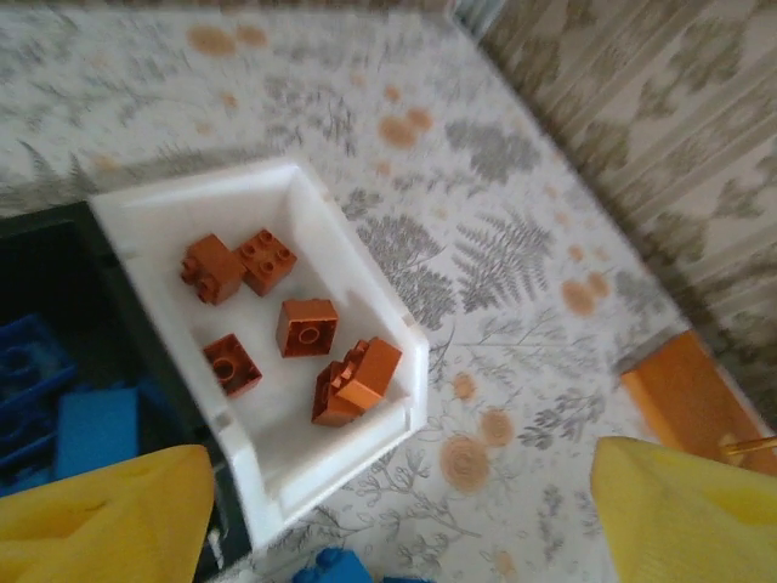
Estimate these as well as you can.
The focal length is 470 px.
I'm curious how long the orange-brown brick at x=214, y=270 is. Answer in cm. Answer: Around 4.0cm
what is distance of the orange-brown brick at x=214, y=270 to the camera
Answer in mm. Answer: Around 279mm
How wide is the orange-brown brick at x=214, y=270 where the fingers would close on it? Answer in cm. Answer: Around 2.8cm
